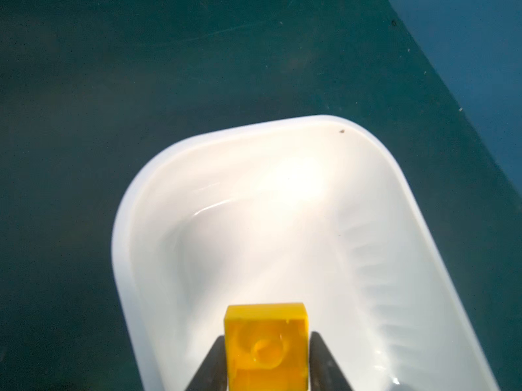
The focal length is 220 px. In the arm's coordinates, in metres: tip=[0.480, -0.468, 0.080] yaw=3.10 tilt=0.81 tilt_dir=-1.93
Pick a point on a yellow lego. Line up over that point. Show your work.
Yellow lego: pixel (265, 330)
Where the gripper would land: (265, 343)
Error right in the image ≈ -0.005 m
Error up in the image ≈ 0.007 m
Image right, in the arm's axes = (cos(yaw), sin(yaw)) = (cos(3.10), sin(3.10)) = (-0.999, 0.042)
Image up, in the arm's axes = (-sin(yaw), cos(yaw)) = (-0.042, -0.999)
Move = error right × image right + error up × image up = -0.005 × (-0.999, 0.042) + 0.007 × (-0.042, -0.999) = (0.005, -0.007) m
Target = tip + move = (0.480, -0.468) + (0.005, -0.007) = (0.485, -0.475) m
Distance to move = √(0.005² + (-0.007)²) = 0.009 m
Already lined up (within 0.02 m)? 0.009 < 0.02, so yes
